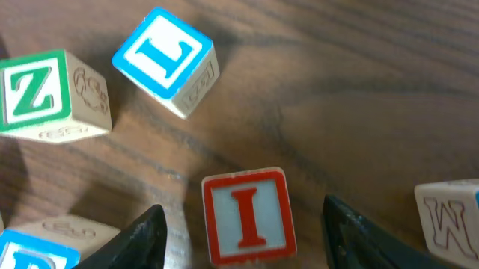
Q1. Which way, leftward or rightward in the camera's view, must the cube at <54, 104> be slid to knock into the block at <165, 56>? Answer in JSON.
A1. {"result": "rightward"}

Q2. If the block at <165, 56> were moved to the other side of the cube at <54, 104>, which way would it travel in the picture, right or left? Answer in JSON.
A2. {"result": "left"}

